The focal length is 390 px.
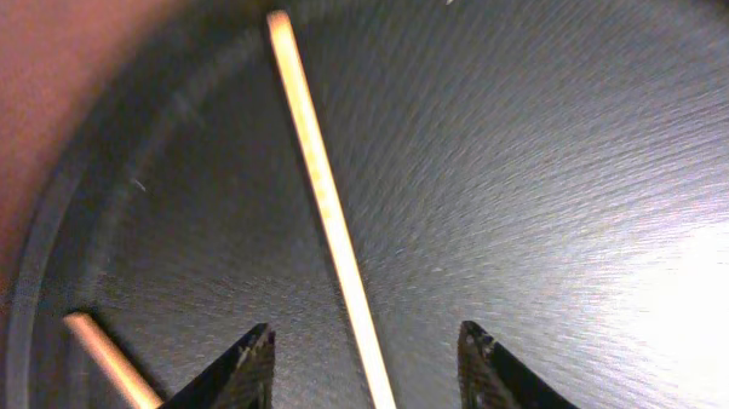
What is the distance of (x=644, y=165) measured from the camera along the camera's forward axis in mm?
160

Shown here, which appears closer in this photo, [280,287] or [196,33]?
[196,33]

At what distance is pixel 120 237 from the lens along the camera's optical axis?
0.161 metres

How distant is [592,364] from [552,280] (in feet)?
0.136

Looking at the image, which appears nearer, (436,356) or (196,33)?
(196,33)

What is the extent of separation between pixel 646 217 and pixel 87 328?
236 mm

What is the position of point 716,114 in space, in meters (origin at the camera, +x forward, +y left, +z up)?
(0.159, -0.145, 0.037)

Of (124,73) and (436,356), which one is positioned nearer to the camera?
(124,73)

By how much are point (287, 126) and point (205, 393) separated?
11.5 cm

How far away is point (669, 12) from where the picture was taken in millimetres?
152

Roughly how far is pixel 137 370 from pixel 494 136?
0.178 meters

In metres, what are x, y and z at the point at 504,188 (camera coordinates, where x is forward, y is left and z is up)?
(0.161, -0.057, 0.007)

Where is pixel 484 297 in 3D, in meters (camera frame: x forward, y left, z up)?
(0.164, -0.051, -0.039)

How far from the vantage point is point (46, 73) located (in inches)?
6.34

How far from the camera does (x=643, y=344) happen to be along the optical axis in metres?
0.164

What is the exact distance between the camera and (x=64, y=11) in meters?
0.160

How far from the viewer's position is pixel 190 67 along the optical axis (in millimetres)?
150

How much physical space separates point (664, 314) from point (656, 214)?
0.139ft

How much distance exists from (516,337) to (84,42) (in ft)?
0.710

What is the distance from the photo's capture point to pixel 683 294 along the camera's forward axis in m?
0.162

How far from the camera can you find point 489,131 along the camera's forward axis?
15.9 centimetres
